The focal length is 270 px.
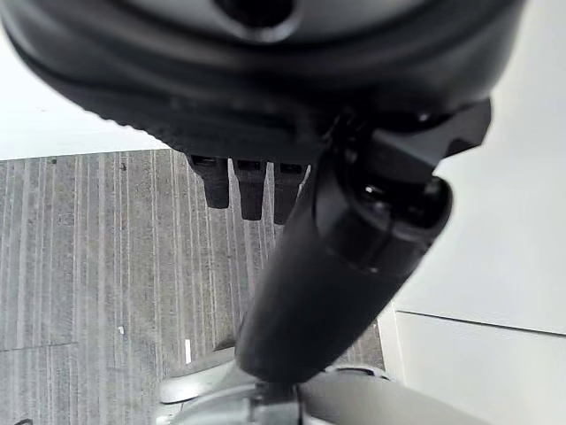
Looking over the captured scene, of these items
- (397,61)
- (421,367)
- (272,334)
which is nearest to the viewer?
(397,61)

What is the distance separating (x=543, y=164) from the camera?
21.2 centimetres

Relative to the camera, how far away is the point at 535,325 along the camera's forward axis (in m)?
0.239

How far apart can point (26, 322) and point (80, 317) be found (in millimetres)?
102

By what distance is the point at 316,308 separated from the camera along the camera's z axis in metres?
0.062

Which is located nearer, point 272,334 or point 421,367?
point 272,334

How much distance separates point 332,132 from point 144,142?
2.217 ft

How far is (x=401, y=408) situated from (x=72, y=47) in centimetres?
12.0

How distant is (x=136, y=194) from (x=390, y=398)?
66.0cm

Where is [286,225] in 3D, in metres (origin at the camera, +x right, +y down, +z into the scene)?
(-0.002, 0.001, 0.063)

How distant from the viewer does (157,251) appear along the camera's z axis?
59.0cm

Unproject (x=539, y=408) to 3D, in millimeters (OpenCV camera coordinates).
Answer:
(225, 172, 243)

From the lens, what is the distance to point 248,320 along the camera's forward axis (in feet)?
0.273

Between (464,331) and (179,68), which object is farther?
(464,331)

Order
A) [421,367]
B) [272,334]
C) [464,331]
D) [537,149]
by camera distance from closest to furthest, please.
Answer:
[272,334] < [537,149] < [464,331] < [421,367]

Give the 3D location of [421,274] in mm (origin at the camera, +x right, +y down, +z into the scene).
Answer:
(205, 84, 437)

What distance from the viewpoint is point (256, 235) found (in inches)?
24.17

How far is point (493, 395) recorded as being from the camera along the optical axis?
0.305 m

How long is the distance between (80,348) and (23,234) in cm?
27.1

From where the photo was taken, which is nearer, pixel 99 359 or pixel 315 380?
pixel 315 380

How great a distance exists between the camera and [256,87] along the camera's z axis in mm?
49

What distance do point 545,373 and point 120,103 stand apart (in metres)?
0.348

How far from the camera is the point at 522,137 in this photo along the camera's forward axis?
22.7 cm
